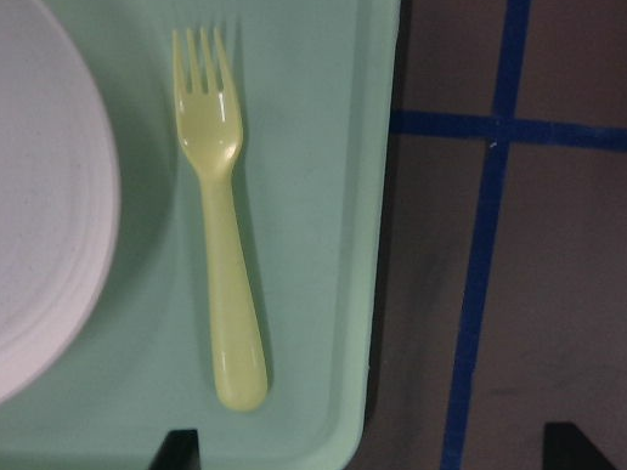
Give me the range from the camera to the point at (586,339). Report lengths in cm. Looks like 25.0 cm.
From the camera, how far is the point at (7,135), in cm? It's about 22.1 cm away.
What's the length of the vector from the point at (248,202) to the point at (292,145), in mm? My estimate is 30 mm.
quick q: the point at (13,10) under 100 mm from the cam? no
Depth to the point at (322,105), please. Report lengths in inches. 9.0 in or so.
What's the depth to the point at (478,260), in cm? Roughly 24.3 cm.
